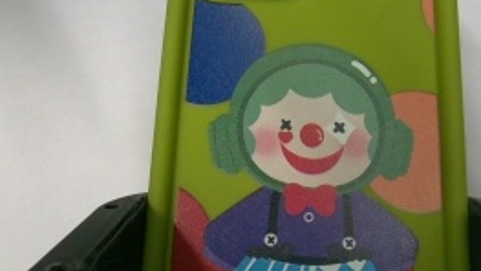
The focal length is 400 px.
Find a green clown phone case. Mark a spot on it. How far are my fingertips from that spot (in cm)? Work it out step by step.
Where the fingertips would meet: at (294, 217), depth ~ 11.2 cm
Green clown phone case: at (306, 195), depth ~ 8.1 cm
Ahead = object depth - fingertip depth = 8.1 - 11.2 = -3.1 cm
Right of the fingertips ~ 0.0 cm
Down from the fingertips ~ -0.7 cm
Straight-line distance = sqrt(ahead**2 + right**2 + down**2) = sqrt((-3.1)**2 + 0.0**2 + (-0.7)**2) = 3.2 cm
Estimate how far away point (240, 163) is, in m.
0.082
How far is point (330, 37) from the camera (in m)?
0.086
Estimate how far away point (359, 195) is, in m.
0.081
